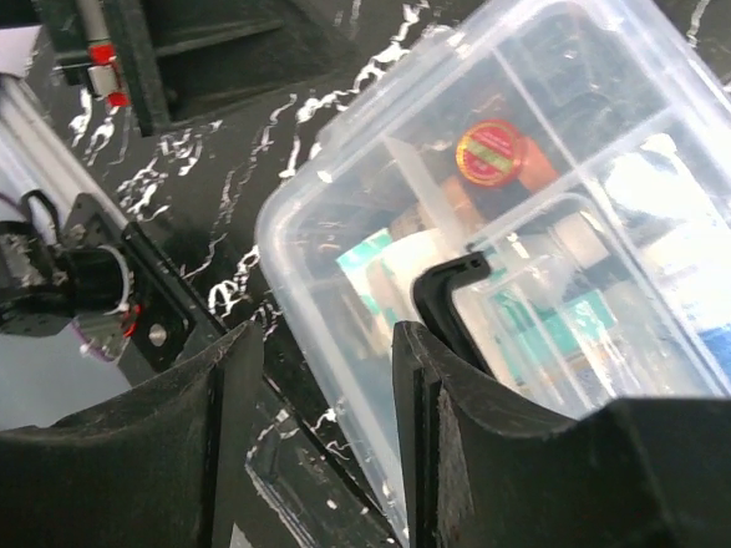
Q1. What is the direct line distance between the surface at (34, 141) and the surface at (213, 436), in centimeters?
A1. 57.6 cm

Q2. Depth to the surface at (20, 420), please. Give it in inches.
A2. 23.0 in

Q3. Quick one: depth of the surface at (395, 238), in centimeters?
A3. 19.9 cm

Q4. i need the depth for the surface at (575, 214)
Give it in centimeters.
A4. 15.5 cm

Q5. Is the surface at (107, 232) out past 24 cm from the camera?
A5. yes

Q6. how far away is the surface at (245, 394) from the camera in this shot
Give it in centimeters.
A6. 12.4 cm

